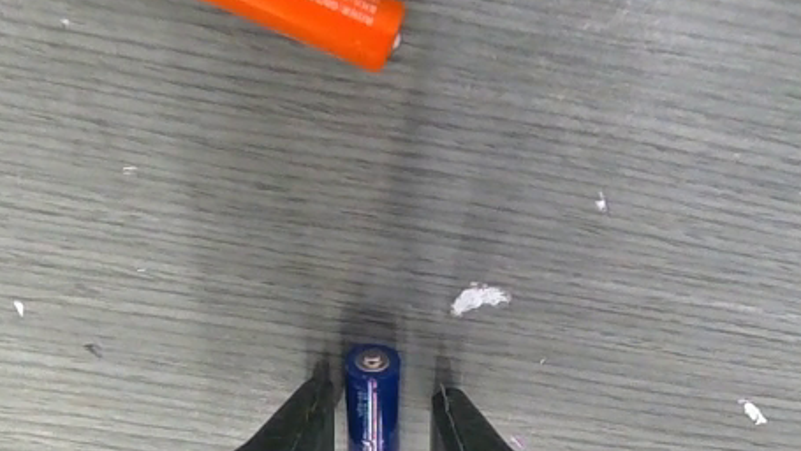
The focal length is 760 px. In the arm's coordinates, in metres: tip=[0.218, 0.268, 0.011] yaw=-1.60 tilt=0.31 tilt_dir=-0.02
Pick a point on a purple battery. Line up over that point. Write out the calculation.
Purple battery: pixel (372, 363)
Going straight down, the gripper lands at: (379, 400)
Gap right in the picture ≈ -0.001 m
Gap up in the picture ≈ 0.012 m
Picture right, in the arm's axes = (cos(yaw), sin(yaw)) = (cos(-1.60), sin(-1.60)) = (-0.029, -1.000)
Picture up, in the arm's axes = (-sin(yaw), cos(yaw)) = (1.000, -0.029)
Move = gap right · picture right + gap up · picture up = -0.001 · (-0.029, -1.000) + 0.012 · (1.000, -0.029) = (0.012, 0.001) m
Target = tip + move = (0.218, 0.268) + (0.012, 0.001) = (0.230, 0.269) m
Distance to move = √(0.012² + 0.001²) = 0.012 m
Lined up already (within 0.02 m)? 0.012 < 0.02, so yes
